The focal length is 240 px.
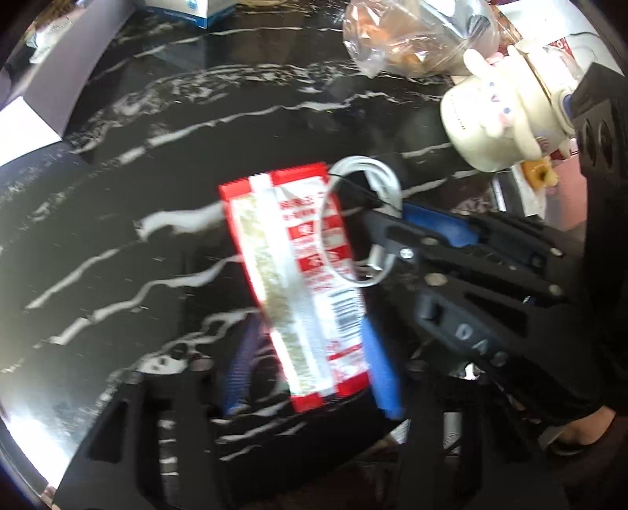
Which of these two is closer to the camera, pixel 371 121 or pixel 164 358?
pixel 164 358

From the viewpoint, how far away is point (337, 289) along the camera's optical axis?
0.415 feet

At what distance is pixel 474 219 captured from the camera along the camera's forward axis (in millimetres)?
117

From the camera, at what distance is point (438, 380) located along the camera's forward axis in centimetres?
7.0

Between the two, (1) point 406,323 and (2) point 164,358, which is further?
(1) point 406,323

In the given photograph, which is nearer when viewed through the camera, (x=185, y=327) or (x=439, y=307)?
(x=439, y=307)

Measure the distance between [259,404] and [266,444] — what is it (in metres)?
0.036

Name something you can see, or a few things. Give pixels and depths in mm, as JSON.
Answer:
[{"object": "black marble table", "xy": [156, 165], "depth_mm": 113}]

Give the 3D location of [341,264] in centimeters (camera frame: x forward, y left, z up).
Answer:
(12.7, -1.6, -0.6)

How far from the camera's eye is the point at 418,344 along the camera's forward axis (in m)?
0.162

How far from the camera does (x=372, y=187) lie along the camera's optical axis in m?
0.153

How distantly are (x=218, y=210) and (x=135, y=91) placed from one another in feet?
0.380

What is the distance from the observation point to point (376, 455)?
0.482ft

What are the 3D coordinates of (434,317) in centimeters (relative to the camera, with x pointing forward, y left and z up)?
(6.9, -4.0, -2.1)

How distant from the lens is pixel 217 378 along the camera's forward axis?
7.0 centimetres

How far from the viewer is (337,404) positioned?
13.9 cm

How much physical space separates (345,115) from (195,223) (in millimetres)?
127

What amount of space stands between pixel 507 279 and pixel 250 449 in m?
0.173
